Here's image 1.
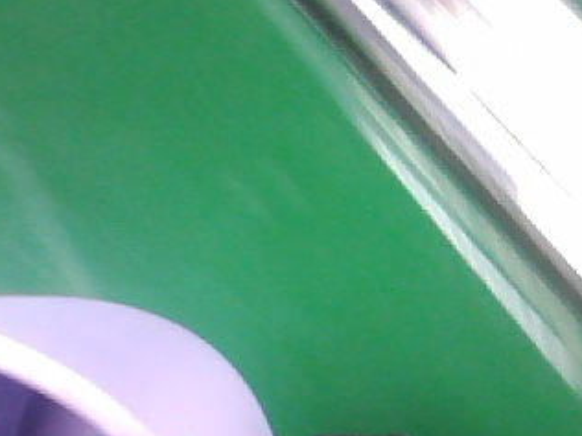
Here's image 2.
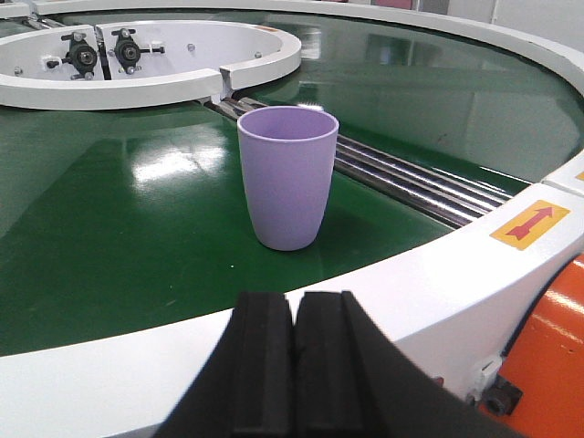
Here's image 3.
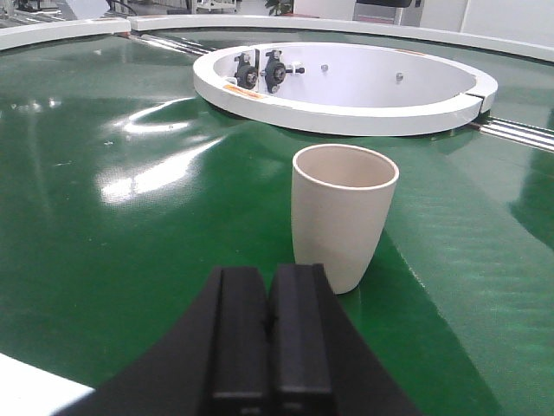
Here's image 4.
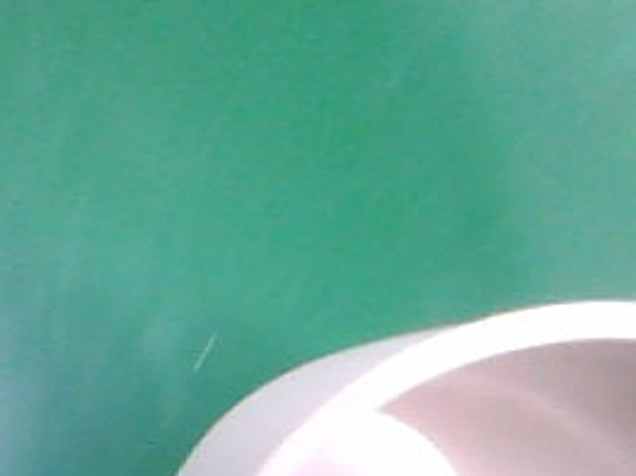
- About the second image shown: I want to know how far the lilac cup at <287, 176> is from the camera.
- 325 millimeters
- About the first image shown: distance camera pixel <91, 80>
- 356 millimeters
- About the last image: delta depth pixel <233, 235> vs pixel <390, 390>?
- 182 millimeters
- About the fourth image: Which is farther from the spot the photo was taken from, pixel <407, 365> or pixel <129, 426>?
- pixel <129, 426>
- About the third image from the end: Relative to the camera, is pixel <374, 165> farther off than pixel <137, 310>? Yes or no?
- yes
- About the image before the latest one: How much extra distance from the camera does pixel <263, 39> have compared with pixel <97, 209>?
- 961 millimeters
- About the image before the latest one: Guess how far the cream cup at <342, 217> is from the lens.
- 293 millimeters
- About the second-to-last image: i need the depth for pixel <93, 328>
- 294 millimeters
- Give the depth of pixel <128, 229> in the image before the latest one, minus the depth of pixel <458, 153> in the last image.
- 103 millimeters
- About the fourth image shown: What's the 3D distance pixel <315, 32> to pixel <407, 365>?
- 207 millimeters
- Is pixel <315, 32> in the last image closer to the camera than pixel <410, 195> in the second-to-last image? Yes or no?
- yes
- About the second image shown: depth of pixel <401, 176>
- 504 millimeters
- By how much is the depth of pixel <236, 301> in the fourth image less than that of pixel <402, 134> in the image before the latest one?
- 366 millimeters
